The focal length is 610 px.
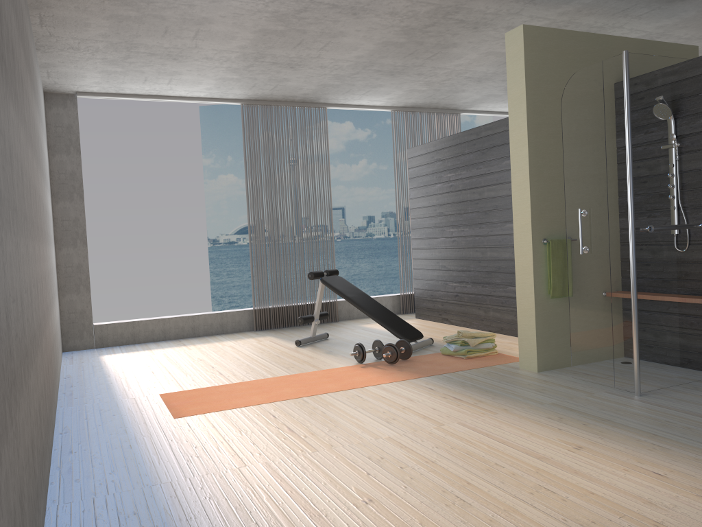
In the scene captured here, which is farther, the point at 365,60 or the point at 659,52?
the point at 365,60

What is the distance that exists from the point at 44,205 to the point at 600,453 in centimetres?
414

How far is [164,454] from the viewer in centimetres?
310

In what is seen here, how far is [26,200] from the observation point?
2.65 m

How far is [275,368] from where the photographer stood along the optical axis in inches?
200

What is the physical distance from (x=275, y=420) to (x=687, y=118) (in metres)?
3.17

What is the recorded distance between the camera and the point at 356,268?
3712 cm

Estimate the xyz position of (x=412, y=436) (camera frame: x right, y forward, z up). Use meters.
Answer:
(0.32, 3.17, -0.90)

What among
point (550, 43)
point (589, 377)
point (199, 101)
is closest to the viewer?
point (589, 377)

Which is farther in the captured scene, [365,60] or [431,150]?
[431,150]

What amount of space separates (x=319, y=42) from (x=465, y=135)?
2.02m

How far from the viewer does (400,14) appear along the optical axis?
4710 millimetres

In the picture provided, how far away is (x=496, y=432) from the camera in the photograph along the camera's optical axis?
3.16 m

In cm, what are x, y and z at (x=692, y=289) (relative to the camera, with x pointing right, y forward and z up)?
(217, 387, -17)

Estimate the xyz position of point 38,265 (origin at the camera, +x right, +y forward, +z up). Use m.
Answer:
(-1.63, 3.17, -0.01)

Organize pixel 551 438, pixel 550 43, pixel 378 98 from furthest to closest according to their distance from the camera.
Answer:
pixel 378 98
pixel 550 43
pixel 551 438

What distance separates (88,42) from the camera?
496cm

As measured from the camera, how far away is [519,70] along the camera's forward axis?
174 inches

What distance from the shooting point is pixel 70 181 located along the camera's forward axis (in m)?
6.55

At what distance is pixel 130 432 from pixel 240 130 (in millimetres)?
35562

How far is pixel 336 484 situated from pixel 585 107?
2820mm

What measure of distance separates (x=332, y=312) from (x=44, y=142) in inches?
152

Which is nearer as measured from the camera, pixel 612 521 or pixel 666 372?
pixel 612 521
